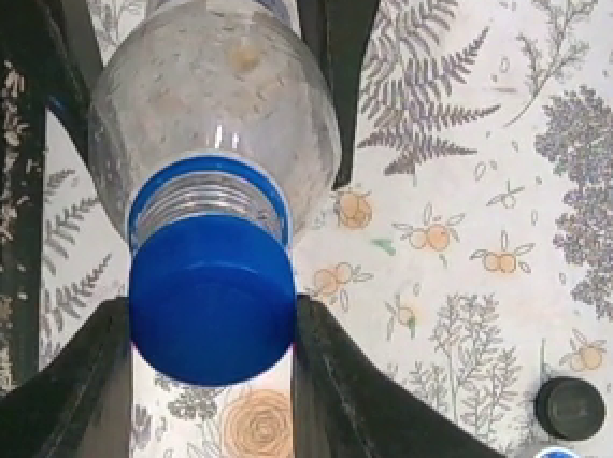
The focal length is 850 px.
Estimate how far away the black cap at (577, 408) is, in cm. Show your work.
Real size ≈ 3.3 cm
Endpoints: (534, 408), (605, 408)
Apparent size = 605 − 534 = 71 px
Depth = focal length × real size / apparent size = 850 × 3.3 / 71 = 39.5 cm
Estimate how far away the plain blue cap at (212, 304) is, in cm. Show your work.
Real size ≈ 3.0 cm
Endpoints: (212, 216), (212, 385)
Apparent size = 385 − 216 = 169 px
Depth = focal length × real size / apparent size = 850 × 3.0 / 169 = 15.1 cm
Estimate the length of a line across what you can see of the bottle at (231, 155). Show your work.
Real size ≈ 5.5 cm
Endpoints: (100, 188), (336, 130)
Apparent size = √((336 − 100)² + (188 − 130)²) = 243 px
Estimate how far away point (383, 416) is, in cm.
9.1
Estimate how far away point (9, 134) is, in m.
0.434
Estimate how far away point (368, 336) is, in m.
0.412
